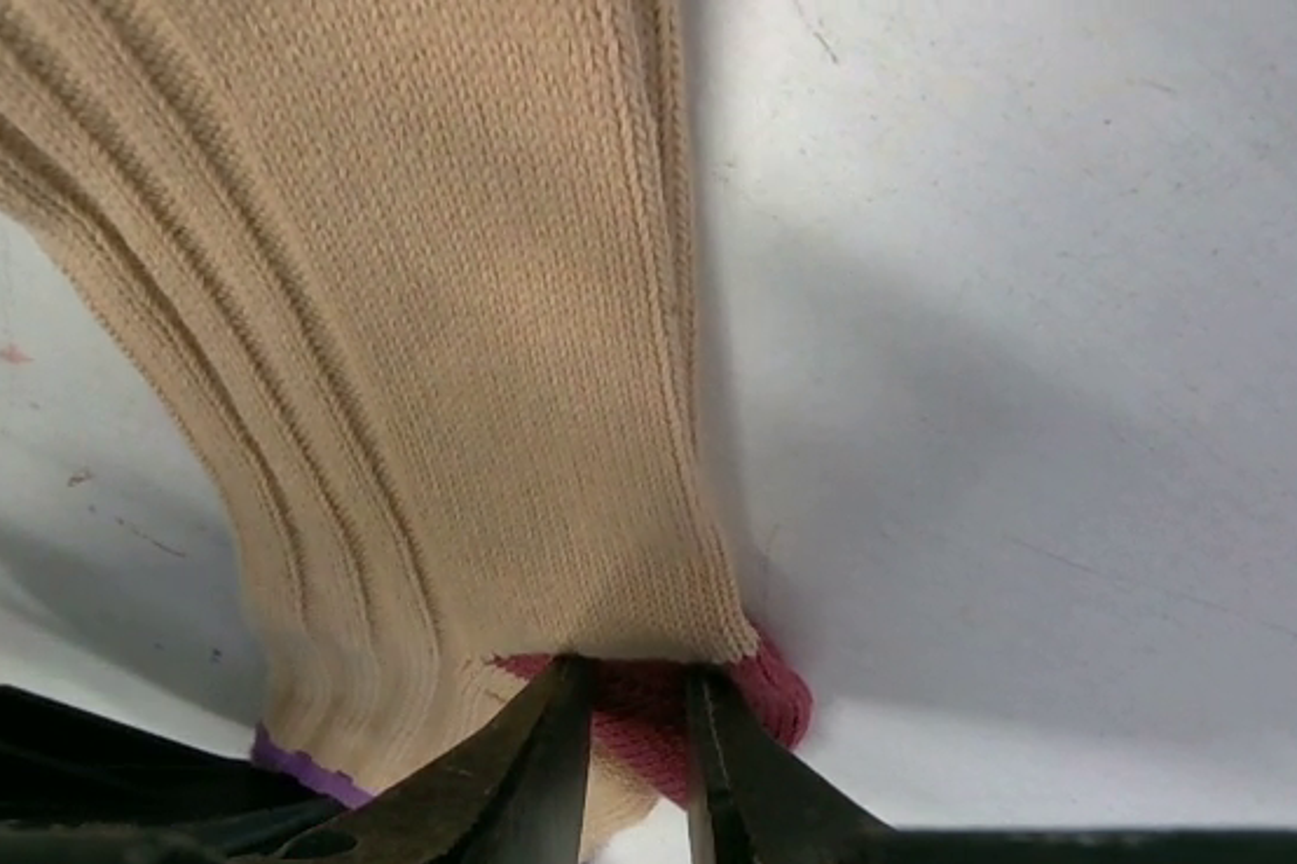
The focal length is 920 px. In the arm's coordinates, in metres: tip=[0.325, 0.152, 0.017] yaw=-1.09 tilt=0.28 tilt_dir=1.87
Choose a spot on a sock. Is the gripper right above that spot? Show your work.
Sock: at (380, 232)
Going straight down, the gripper lands at: (634, 671)
Error right in the picture ≈ -0.027 m
Error up in the picture ≈ 0.071 m
Picture right, in the arm's axes = (cos(yaw), sin(yaw)) = (cos(-1.09), sin(-1.09)) = (0.462, -0.887)
Picture up, in the arm's axes = (-sin(yaw), cos(yaw)) = (0.887, 0.462)
Move = error right * picture right + error up * picture up = -0.027 * (0.462, -0.887) + 0.071 * (0.887, 0.462) = (0.051, 0.057) m
Goal = tip + move = (0.325, 0.152) + (0.051, 0.057) = (0.376, 0.209) m
Distance to move = sqrt(0.051^2 + 0.057^2) = 0.076 m
Lined up (within 0.02 m)? 0.076 >= 0.02, so no
